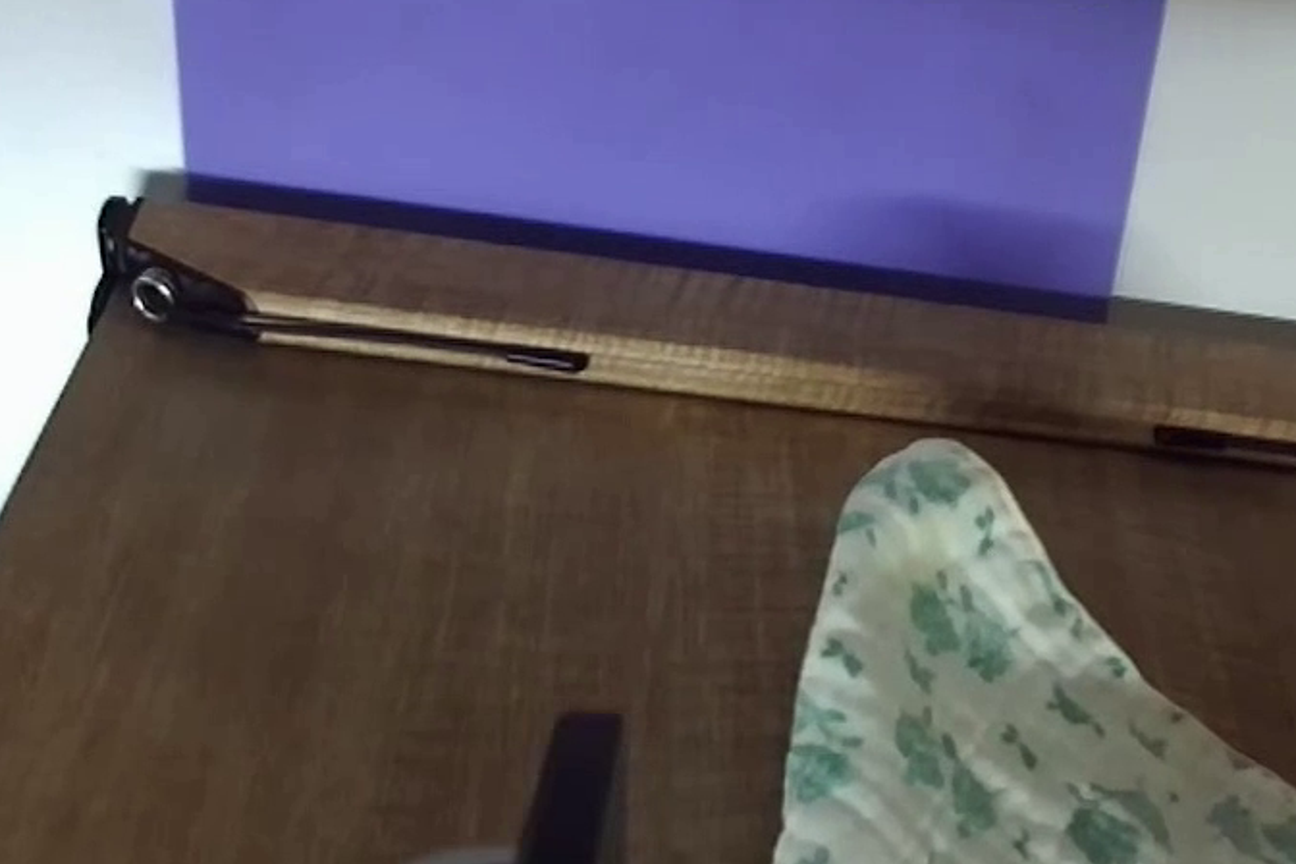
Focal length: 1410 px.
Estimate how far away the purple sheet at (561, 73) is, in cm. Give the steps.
Actual size ≈ 26.0 cm
Edges: (176, 28), (1139, 142)
Size in the image = √((1139 − 176)² + (142 − 28)²) = 970 px
Depth = focal length × actual size / size in the image = 1410 × 26.0 / 970 = 37.8 cm
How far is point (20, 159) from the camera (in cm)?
37.5
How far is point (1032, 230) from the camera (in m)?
0.41
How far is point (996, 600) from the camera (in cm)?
29.6
